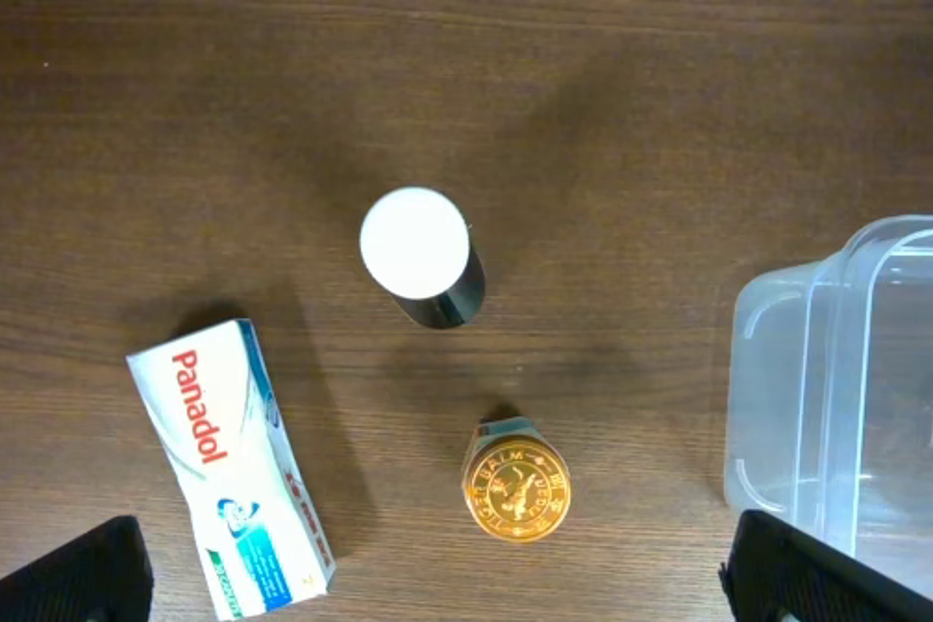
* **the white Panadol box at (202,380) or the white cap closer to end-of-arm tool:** The white cap
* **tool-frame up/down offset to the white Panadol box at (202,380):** Down by 0.054 meters
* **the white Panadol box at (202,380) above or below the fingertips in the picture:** Above
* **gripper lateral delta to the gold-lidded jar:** Right by 0.027 meters
